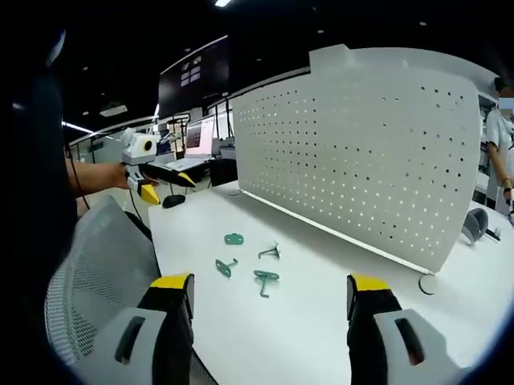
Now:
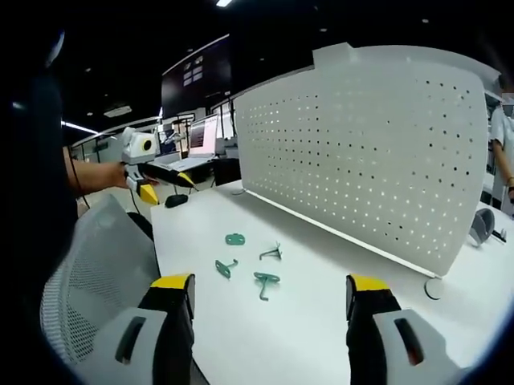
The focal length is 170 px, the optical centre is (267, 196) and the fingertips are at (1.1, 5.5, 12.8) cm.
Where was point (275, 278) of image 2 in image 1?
[275, 275]
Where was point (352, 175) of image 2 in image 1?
[348, 176]
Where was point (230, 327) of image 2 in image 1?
[231, 325]
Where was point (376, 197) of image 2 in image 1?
[371, 198]
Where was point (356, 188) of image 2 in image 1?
[351, 188]
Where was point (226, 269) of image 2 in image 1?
[227, 268]
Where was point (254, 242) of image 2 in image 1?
[252, 242]
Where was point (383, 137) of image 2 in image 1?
[378, 140]
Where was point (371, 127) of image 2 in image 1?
[367, 131]
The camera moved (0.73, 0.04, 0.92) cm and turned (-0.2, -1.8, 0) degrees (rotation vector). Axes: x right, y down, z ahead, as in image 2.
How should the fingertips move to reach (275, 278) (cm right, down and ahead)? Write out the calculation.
Match in image 1: (275, 275)
Lens distortion: small
With the camera's turn undone = (275, 275) rotated by (0.2, 1.8, 0) degrees = (280, 274)
Parallax in x = 280 - 275 = 5 px, too small to triangulate
Depth ~ 25.4 cm
Right of the camera ~ 1.3 cm
Down from the camera ~ 13.3 cm
Offset = (right, down, depth) - fingertips = (1.3, 13.3, 25.4) - (1.1, 5.5, 12.8) = (0.2, 7.8, 12.6) cm
Between the fingers? no
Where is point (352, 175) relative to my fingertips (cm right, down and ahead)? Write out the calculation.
Match in image 1: (348, 176)
Lens distortion: small
With the camera's turn undone = (348, 176) rotated by (0.2, 1.8, 0) degrees = (355, 175)
Parallax in x = 355 - 352 = 3 px, too small to triangulate
Depth ~ 30.1 cm
Right of the camera ~ 16.7 cm
Down from the camera ~ -4.2 cm
Offset = (right, down, depth) - fingertips = (16.7, -4.2, 30.1) - (1.1, 5.5, 12.8) = (15.6, -9.7, 17.3) cm
Between the fingers? no
